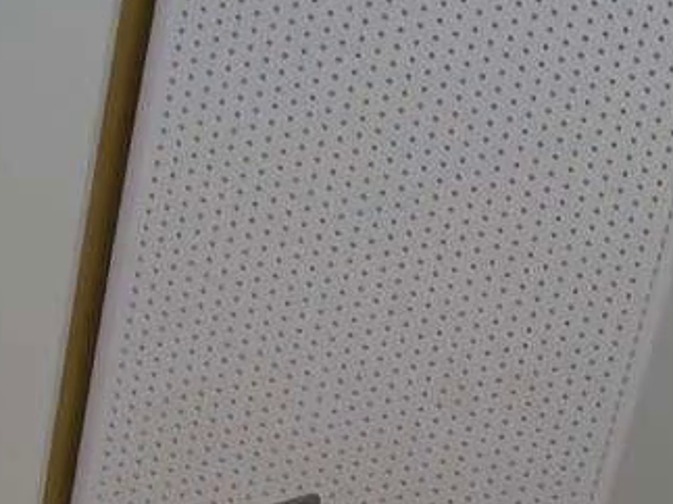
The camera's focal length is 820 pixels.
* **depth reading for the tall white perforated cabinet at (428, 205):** 79.4 cm
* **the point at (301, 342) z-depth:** 83.1 cm
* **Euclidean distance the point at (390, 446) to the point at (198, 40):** 43.5 cm
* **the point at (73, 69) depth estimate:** 84.0 cm
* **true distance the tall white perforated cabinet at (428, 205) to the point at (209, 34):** 26.2 cm
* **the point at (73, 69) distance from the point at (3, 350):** 28.9 cm
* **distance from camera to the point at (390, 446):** 82.1 cm
